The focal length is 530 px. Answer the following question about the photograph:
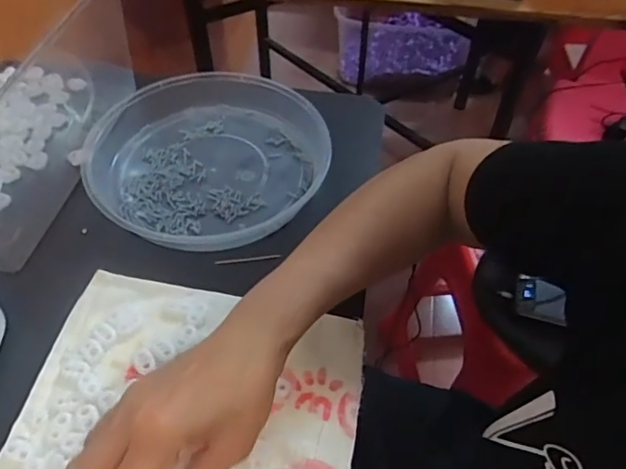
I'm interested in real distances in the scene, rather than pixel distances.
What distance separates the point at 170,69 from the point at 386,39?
0.859 m

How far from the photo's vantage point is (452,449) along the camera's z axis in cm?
51.3

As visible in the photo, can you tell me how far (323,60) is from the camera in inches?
81.43

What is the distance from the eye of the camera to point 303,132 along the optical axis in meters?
0.566

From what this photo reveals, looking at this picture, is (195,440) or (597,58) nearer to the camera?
(195,440)

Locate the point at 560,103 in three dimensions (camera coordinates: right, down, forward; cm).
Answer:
(65.8, -34.8, 140.3)

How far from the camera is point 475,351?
87.6cm

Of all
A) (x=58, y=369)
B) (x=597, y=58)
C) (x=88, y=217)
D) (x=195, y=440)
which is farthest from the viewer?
(x=597, y=58)

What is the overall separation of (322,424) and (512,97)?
1.075 metres

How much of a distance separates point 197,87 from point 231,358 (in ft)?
1.257

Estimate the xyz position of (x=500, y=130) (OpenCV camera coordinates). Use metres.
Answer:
(0.465, -0.257, 1.308)

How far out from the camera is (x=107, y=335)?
420 millimetres

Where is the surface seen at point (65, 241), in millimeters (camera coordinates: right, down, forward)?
(-230, 7, 492)

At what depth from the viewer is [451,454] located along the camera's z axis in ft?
1.676

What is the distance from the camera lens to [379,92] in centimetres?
179.1

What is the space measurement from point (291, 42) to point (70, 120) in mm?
1500

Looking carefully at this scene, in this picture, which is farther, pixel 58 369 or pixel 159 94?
pixel 159 94

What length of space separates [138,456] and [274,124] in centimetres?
40.2

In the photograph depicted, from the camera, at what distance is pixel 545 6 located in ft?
2.722

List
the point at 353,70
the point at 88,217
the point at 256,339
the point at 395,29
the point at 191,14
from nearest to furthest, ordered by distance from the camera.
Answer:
the point at 256,339, the point at 88,217, the point at 191,14, the point at 395,29, the point at 353,70

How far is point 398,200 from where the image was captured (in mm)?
382

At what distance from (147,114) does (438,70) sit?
4.791ft

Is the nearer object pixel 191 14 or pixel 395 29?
pixel 191 14
